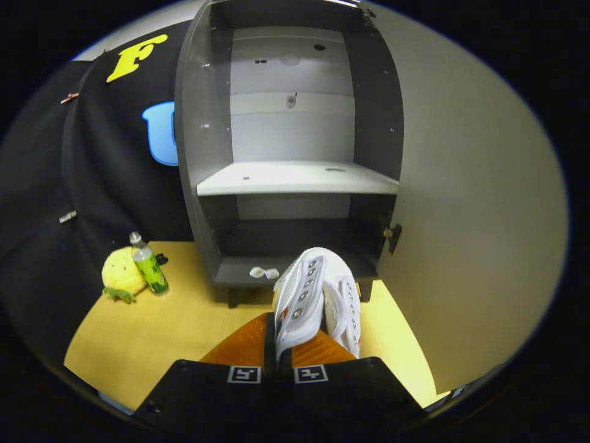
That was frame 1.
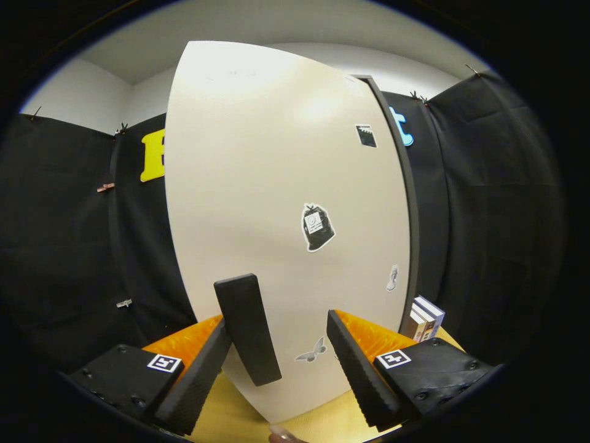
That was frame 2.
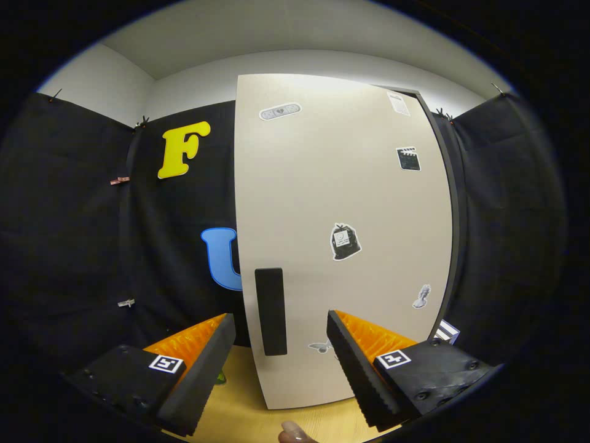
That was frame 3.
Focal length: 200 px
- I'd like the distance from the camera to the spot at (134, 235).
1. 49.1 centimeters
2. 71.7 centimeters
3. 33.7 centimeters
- 2
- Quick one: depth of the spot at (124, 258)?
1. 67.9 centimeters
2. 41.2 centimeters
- 1
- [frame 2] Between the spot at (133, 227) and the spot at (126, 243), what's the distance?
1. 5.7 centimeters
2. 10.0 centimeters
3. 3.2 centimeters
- 2
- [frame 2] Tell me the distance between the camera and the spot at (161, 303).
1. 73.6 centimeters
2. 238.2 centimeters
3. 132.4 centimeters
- 1
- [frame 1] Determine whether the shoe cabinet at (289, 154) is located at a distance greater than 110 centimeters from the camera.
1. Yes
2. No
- 2
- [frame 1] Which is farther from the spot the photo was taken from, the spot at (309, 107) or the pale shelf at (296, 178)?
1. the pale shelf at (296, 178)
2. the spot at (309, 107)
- 2
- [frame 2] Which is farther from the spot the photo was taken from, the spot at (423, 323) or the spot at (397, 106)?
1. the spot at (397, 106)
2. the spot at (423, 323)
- 1
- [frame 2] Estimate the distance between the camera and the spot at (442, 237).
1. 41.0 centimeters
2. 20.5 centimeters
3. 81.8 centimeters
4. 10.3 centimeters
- 3
